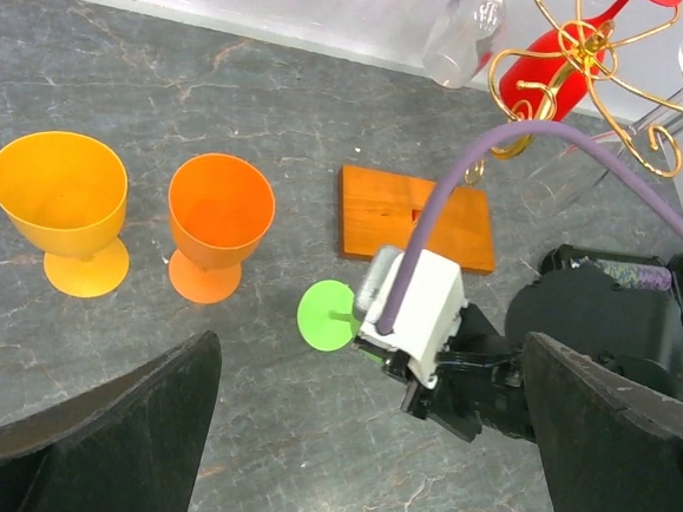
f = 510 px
**In terms of width, is the yellow cup at (58,172) smaller than 6.4 cm? Yes or no?**
No

**To reach the orange cup at (221,197), does the yellow cup at (58,172) need to go left or right, judging by the image?**
Right

